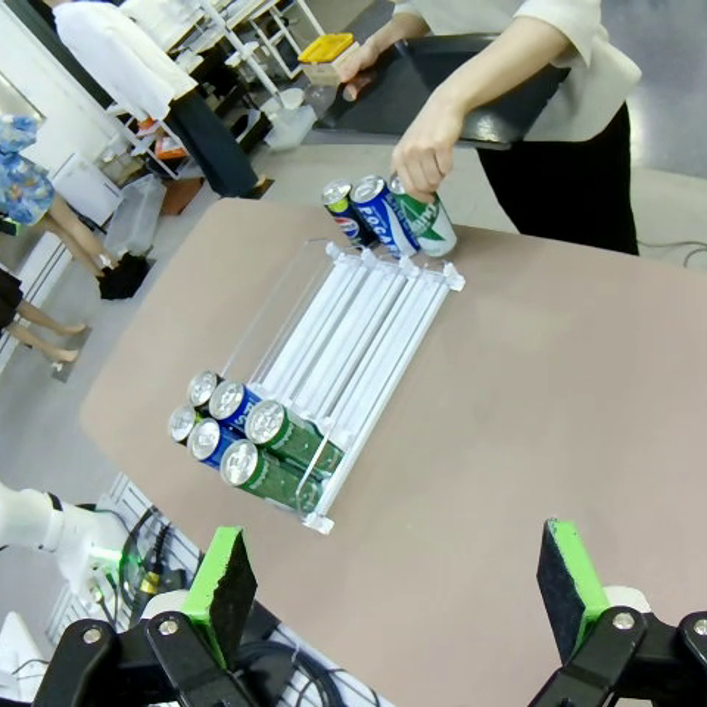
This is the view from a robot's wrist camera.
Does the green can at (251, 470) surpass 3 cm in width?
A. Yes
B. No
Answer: A
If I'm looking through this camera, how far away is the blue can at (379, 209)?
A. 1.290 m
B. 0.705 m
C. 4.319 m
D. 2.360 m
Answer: B
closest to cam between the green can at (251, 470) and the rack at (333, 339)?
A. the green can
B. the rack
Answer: A
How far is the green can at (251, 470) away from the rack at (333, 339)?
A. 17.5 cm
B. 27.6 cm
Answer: B
